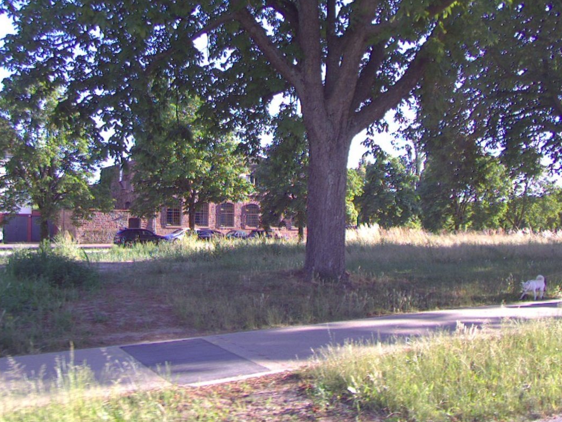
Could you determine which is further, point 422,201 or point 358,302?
point 422,201

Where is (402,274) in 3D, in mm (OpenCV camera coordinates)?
(2603, 1339, 11828)

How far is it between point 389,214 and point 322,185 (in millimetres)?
38115

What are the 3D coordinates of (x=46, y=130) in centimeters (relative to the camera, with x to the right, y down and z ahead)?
(-1407, -463, 3032)

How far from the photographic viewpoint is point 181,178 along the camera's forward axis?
36.8 metres

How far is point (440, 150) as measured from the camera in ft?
58.8

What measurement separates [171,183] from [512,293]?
31.4m

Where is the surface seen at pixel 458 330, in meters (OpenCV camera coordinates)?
(2.07, 1.36, 6.50)

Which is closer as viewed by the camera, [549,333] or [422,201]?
[549,333]

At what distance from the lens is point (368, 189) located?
4860 cm

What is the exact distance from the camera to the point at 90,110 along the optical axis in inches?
372

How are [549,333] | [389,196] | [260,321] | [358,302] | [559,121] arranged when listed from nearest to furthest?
[549,333] → [260,321] → [358,302] → [559,121] → [389,196]

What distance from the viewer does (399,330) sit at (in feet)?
23.7

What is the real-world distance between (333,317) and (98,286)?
4072 mm

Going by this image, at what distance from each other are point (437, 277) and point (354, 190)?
125 feet

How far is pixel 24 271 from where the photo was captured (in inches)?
404

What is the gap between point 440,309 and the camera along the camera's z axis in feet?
29.3

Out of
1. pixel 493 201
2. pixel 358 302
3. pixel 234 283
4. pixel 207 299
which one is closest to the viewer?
pixel 207 299

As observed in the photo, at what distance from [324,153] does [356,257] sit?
6.90 m

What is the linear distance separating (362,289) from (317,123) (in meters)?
3.18

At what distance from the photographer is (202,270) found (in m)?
11.8

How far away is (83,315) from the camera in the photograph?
6699 millimetres

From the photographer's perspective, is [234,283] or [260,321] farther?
[234,283]
